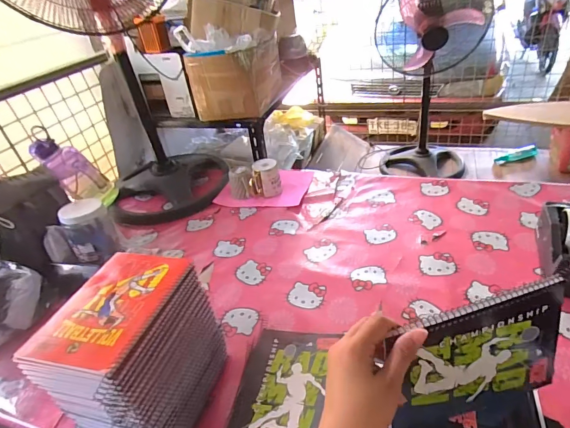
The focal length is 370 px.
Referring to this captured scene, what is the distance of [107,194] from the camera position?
121.3 cm

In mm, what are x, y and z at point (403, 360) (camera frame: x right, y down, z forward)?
(104, 128, 316)

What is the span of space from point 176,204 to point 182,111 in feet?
1.348

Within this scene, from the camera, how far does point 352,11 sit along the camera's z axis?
177.1 centimetres

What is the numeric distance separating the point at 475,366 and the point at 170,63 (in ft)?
4.047

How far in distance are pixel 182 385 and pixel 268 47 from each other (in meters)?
1.164

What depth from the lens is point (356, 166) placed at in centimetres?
187.2

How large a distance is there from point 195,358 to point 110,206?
774mm

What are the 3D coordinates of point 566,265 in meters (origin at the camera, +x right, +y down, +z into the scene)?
(0.532, 0.097, 0.654)

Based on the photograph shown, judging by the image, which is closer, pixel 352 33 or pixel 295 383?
pixel 295 383

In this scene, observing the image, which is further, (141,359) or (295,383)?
(295,383)

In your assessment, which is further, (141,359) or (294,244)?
(294,244)

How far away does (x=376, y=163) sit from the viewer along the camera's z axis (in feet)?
6.139

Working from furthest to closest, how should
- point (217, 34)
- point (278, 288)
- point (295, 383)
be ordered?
point (217, 34) → point (278, 288) → point (295, 383)

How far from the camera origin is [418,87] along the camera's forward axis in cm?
183.5

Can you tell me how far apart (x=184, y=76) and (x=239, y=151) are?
0.407m

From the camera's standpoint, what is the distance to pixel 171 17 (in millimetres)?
1382

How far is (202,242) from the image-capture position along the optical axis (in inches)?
40.33

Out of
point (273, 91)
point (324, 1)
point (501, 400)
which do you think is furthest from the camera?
point (324, 1)

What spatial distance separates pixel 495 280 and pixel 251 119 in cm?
89.2

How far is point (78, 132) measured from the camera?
50.44 inches

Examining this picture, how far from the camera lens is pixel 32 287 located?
2.818 feet

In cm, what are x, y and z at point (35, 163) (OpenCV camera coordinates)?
(-72.0, -14.7, 114.7)
